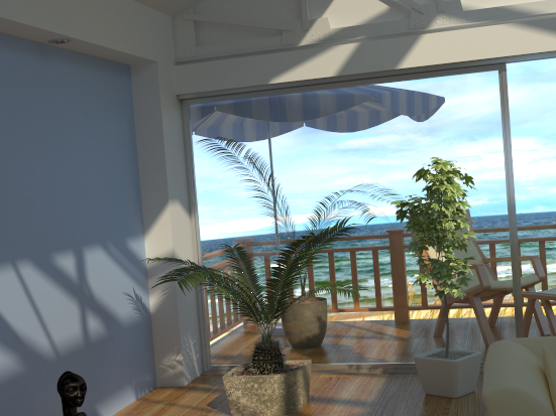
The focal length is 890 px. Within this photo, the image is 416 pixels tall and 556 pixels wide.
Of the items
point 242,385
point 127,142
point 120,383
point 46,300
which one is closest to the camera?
point 46,300

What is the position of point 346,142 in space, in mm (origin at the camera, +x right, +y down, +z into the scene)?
(459, -442, 6104)

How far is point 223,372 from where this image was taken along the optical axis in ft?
20.9

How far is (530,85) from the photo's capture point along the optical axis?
1207 cm

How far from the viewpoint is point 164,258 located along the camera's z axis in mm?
5451

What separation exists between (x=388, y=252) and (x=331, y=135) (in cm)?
88

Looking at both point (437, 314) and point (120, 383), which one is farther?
point (437, 314)

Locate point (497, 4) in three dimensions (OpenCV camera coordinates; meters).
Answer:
(1.38, -1.29, 5.81)

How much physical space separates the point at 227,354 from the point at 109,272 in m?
1.32

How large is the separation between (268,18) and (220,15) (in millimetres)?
349

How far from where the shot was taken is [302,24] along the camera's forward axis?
19.9 ft

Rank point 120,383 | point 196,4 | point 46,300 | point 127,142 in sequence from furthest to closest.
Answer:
point 196,4 → point 127,142 → point 120,383 → point 46,300

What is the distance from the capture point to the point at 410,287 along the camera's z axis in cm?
605

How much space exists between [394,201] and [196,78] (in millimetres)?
1708

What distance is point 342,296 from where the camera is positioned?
6.16 meters

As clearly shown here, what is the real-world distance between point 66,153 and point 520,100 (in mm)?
8411

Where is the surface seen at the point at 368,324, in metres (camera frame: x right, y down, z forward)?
(0.61, 0.79, 6.13)

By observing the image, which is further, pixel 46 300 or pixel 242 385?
pixel 242 385

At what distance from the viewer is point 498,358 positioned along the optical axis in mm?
3264

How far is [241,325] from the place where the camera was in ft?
20.8

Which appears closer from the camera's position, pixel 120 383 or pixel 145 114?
pixel 120 383

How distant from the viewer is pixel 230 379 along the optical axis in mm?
5133

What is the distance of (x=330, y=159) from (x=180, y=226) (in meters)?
1.13
